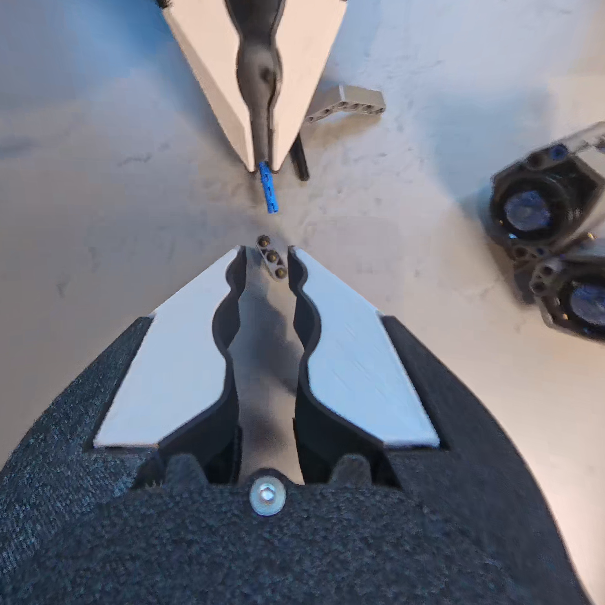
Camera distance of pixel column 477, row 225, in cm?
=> 16.6 centimeters
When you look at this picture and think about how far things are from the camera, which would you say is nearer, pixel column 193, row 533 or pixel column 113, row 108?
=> Pixel column 193, row 533
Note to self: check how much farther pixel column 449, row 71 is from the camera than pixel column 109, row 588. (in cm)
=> 12.8 centimeters
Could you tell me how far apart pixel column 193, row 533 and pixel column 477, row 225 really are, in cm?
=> 17.0 centimeters
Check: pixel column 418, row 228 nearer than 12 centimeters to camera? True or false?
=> False
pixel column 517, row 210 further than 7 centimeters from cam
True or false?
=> True
